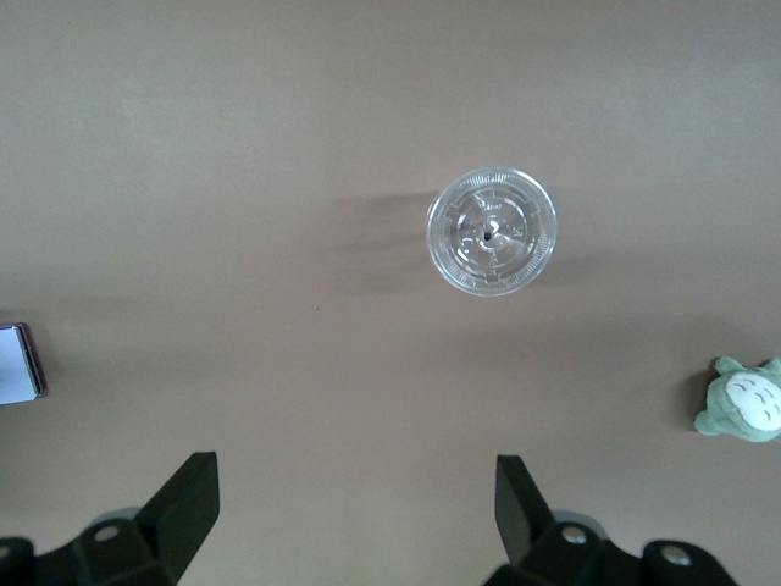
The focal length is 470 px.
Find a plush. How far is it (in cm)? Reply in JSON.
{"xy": [745, 397], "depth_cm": 49.4}
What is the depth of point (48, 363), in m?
0.52
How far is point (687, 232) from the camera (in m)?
0.51
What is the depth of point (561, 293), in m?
0.52
